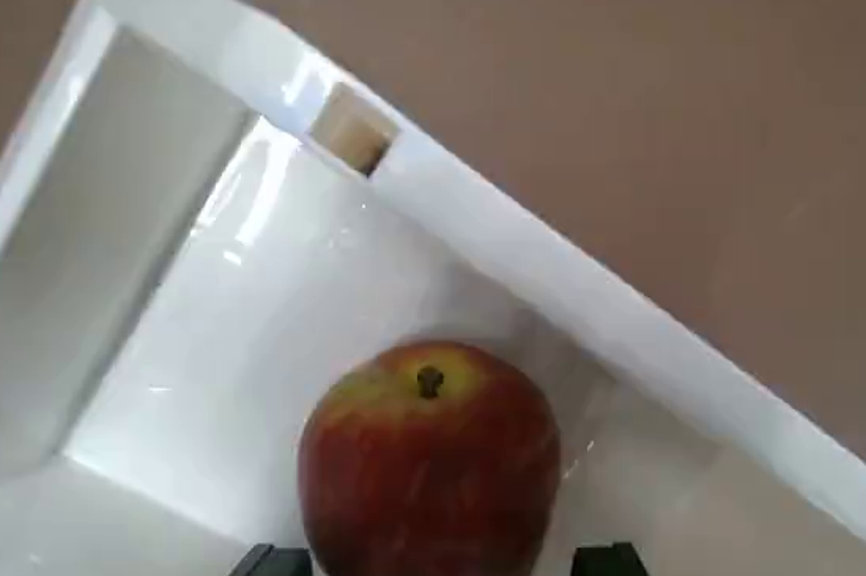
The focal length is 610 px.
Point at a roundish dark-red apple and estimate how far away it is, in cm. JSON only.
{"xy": [430, 498], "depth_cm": 14.0}
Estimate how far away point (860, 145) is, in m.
0.202
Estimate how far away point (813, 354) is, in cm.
22.0
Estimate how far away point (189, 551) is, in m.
0.193
